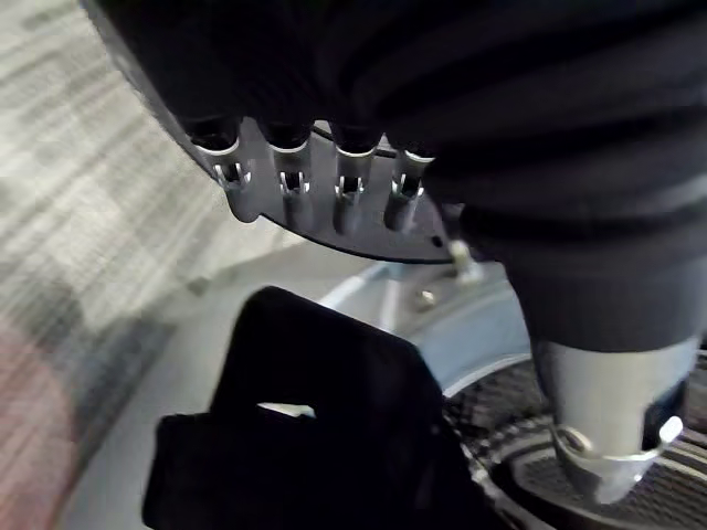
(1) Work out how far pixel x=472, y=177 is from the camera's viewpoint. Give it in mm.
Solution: about 62 mm
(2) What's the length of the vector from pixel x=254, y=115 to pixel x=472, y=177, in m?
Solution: about 0.052 m
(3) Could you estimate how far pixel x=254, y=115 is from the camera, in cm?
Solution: about 7.9 cm
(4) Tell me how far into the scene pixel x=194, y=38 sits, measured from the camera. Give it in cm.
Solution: about 6.4 cm
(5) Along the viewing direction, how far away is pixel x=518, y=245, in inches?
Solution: about 2.6 in
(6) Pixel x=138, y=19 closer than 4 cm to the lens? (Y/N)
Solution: N
